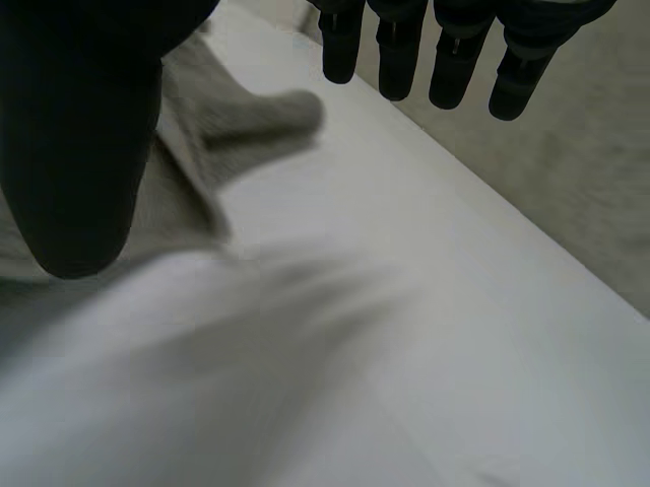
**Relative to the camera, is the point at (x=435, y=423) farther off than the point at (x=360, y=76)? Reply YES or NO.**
NO

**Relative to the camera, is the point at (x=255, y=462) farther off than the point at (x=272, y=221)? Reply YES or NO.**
NO

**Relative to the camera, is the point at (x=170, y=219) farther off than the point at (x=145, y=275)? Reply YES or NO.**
YES

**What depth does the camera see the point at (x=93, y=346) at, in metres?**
0.170

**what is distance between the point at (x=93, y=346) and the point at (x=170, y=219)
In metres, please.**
0.096

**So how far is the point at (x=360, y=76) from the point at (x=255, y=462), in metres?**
0.811

